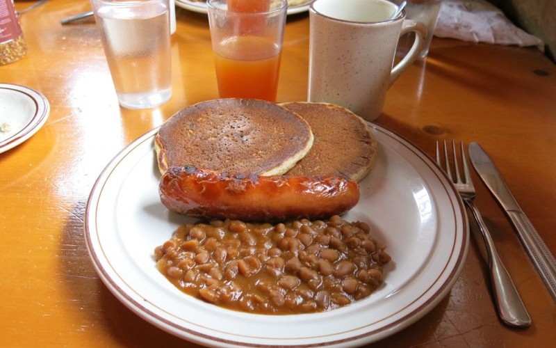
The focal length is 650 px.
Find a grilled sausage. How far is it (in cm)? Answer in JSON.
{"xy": [255, 195], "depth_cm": 44.7}
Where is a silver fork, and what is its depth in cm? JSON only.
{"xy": [496, 267], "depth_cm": 43.9}
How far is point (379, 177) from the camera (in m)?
0.508
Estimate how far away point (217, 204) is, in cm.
45.0
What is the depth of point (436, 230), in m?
0.445
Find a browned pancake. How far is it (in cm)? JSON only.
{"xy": [234, 138], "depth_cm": 53.0}
